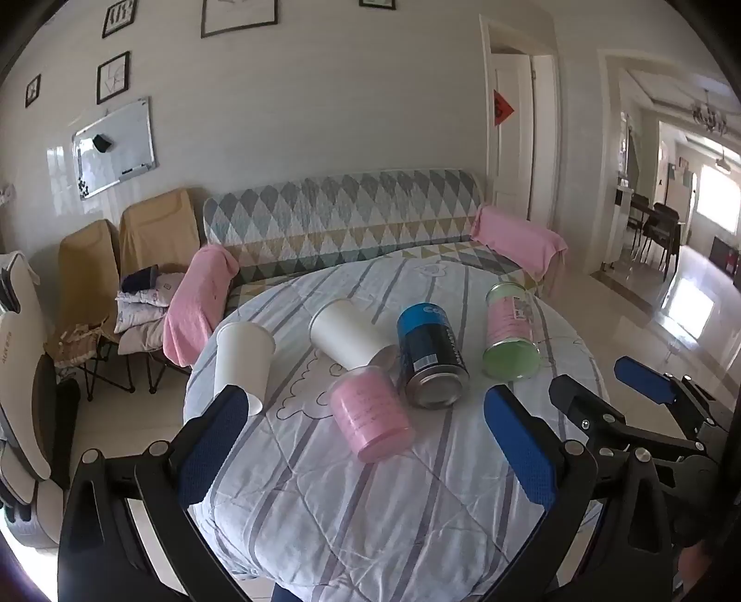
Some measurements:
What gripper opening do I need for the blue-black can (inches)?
2.4 inches
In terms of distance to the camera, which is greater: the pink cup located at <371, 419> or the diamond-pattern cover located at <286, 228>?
the diamond-pattern cover
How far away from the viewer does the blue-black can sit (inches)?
10.0 inches
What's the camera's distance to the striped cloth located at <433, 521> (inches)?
6.9 inches
